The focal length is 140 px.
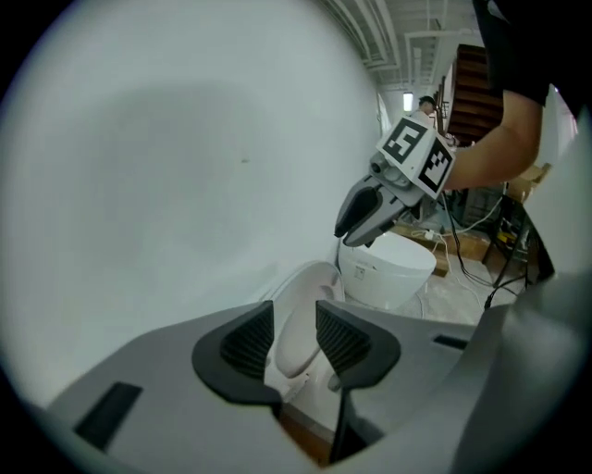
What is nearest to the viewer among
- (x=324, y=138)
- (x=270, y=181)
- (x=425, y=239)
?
(x=270, y=181)

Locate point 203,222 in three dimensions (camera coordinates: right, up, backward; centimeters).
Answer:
(-22.9, 3.1, -31.1)

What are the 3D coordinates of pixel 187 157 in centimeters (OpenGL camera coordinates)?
(-24.6, 17.7, -24.8)

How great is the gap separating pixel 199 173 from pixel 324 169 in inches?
23.08

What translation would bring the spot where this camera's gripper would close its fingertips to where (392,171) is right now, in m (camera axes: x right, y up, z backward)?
(0.127, 0.141, -0.050)

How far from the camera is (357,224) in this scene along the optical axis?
0.647 feet

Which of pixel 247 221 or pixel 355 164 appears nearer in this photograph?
pixel 247 221

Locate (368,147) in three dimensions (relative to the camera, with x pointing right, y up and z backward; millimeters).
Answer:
(811, 965, -1283)

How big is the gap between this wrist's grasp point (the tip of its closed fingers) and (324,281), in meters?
0.240

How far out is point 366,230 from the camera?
0.184 m

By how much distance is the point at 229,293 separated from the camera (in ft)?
1.311

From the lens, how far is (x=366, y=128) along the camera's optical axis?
46.08 inches

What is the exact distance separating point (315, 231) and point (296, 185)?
27.8 cm

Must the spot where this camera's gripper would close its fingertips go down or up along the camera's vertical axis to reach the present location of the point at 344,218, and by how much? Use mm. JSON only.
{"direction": "up", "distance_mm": 82}

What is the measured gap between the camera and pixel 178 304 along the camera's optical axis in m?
0.280

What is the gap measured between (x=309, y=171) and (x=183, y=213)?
1.676ft

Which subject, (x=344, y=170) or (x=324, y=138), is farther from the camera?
(x=344, y=170)

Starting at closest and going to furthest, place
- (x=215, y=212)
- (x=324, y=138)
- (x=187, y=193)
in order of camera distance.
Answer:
(x=187, y=193) → (x=215, y=212) → (x=324, y=138)

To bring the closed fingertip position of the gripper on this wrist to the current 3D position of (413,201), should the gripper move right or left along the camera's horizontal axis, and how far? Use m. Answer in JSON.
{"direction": "right", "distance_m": 0.136}

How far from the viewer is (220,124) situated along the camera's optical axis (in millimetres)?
279

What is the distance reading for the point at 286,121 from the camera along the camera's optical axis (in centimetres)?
43.2

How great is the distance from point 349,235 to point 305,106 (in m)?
0.635

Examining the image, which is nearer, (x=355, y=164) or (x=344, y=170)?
(x=344, y=170)

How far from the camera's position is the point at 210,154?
285 millimetres

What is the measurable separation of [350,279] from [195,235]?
38.42 inches

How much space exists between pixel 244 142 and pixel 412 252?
1.078 metres

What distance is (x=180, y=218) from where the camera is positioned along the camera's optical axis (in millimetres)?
268
